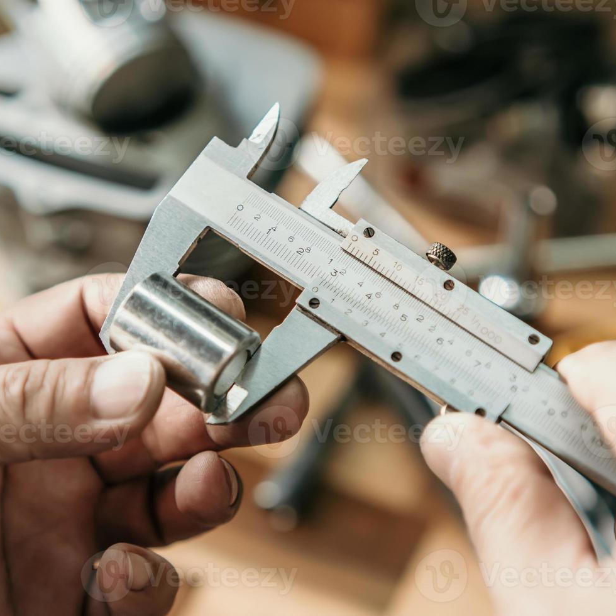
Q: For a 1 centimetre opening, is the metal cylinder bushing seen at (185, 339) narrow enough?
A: no
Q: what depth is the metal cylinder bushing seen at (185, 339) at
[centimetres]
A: 24.5 centimetres
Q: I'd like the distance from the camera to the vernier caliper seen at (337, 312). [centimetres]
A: 25.9 centimetres
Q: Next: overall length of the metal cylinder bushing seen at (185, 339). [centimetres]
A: 3.6 centimetres
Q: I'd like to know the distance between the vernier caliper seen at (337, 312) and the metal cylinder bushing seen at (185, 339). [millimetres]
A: 44 millimetres
